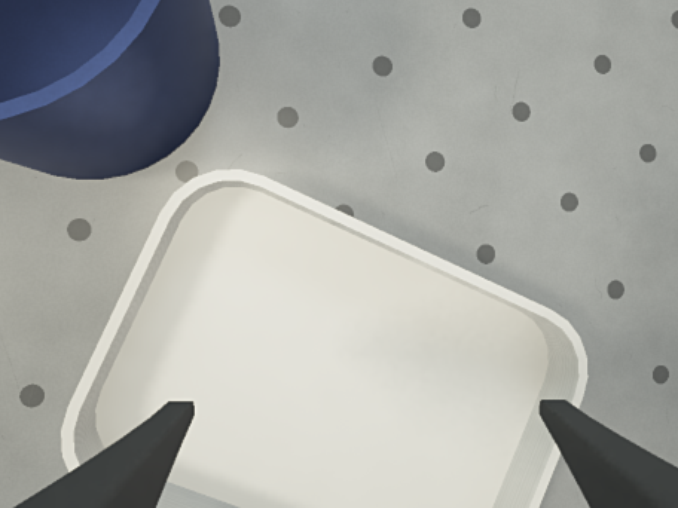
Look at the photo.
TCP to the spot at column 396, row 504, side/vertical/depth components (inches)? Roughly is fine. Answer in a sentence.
The spot at column 396, row 504 is 1 inch to the right, 3 inches down and 2 inches forward.
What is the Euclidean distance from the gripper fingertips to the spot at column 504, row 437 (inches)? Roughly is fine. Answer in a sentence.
I estimate 4 inches.
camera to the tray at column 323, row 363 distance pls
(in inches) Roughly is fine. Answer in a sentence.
Its depth is about 7 inches.
